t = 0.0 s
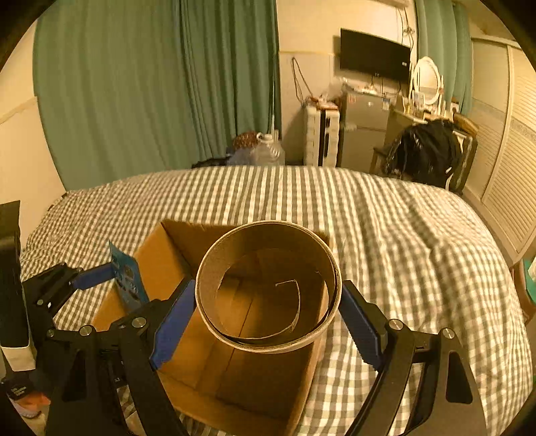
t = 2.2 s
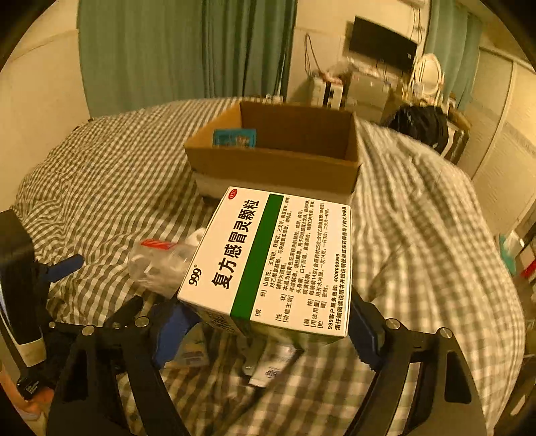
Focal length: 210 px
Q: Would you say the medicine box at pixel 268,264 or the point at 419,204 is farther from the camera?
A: the point at 419,204
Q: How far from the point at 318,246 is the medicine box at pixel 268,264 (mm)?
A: 25 mm
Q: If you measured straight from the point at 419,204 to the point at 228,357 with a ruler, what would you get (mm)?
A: 371 mm
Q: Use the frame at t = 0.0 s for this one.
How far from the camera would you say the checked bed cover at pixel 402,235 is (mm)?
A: 305 mm
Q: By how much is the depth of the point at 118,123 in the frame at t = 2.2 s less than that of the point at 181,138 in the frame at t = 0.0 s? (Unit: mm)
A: 1183 mm
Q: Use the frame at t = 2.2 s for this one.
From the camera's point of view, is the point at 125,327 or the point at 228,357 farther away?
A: the point at 228,357
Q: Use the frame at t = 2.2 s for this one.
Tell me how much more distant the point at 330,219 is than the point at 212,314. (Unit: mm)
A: 21 mm
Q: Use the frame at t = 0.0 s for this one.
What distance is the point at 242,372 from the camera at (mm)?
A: 197 mm
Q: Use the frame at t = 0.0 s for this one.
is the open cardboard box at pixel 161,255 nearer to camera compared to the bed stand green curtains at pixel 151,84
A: yes
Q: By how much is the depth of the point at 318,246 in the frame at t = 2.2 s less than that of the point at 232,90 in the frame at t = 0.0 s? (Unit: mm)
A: 1676 mm
